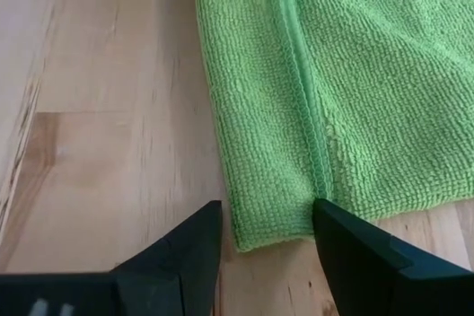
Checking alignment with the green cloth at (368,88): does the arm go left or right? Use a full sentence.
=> To grasp the green cloth at (368,88), the jaws have to slide right.
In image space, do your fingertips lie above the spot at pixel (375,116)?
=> No.
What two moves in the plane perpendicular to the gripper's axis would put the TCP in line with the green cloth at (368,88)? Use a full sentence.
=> To line the gripper up with the green cloth at (368,88) in its own frame, it should move 1.8 in right and 1.6 in up.
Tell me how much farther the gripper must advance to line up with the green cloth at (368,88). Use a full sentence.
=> The forward distance from the fingertips along the tool axis to the green cloth at (368,88) is 1.3 in.
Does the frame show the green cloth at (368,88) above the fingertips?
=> Yes.
